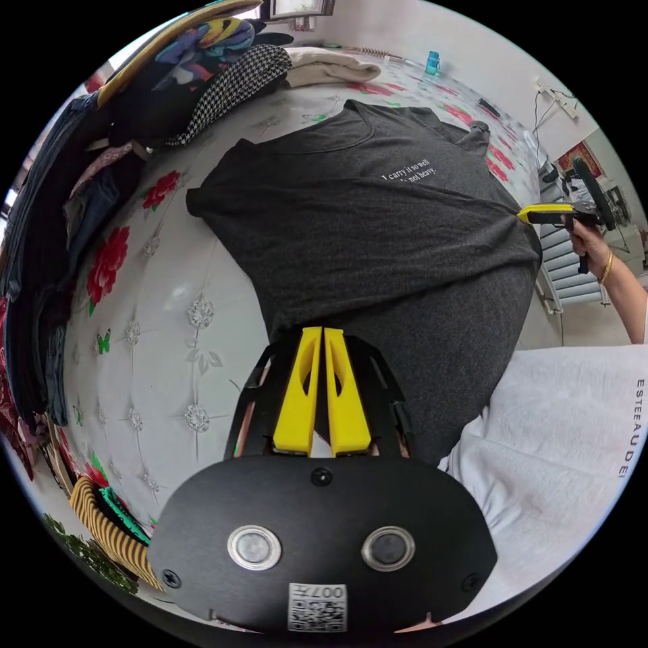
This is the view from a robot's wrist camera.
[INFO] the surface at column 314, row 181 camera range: 22 cm
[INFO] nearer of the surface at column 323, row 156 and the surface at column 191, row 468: The surface at column 191, row 468
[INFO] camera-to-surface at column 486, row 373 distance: 21 cm
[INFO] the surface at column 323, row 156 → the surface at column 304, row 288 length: 23 cm
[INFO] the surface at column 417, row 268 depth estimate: 22 cm
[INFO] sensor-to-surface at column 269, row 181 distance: 22 cm
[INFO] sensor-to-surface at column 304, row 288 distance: 21 cm
